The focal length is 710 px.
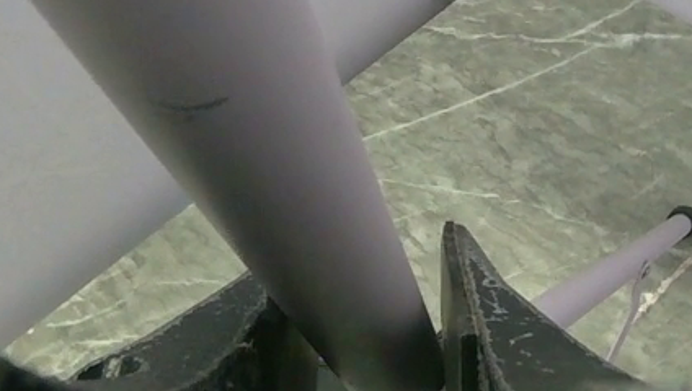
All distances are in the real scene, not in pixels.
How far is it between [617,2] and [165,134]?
549 millimetres

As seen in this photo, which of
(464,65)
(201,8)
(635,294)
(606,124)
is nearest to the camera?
(201,8)

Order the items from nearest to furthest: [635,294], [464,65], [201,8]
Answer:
[201,8], [635,294], [464,65]

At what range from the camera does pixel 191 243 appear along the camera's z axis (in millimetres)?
520

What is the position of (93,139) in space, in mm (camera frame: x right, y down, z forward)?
(-165, -38, 481)

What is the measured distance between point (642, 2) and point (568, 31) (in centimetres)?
6.6

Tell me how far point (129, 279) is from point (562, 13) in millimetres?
386

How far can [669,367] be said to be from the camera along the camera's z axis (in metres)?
0.397

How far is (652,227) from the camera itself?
1.440 ft

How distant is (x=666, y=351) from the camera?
401 millimetres

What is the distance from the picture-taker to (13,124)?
1.443ft

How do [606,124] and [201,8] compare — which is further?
[606,124]

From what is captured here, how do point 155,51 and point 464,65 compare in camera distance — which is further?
point 464,65

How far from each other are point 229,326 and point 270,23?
4.2 centimetres

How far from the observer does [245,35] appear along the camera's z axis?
6.1cm

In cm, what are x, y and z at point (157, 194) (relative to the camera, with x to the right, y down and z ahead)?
(-13.7, -0.2, 53.6)

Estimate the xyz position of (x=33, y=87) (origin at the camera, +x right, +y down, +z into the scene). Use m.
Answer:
(-0.183, -0.065, 0.432)

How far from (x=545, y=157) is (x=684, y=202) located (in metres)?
0.097

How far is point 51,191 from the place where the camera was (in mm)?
487

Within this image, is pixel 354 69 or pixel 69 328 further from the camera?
pixel 354 69

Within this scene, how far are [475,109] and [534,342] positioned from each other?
45.4 centimetres

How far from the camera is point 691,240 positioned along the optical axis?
0.430 metres

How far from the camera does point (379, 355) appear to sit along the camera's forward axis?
7.7cm
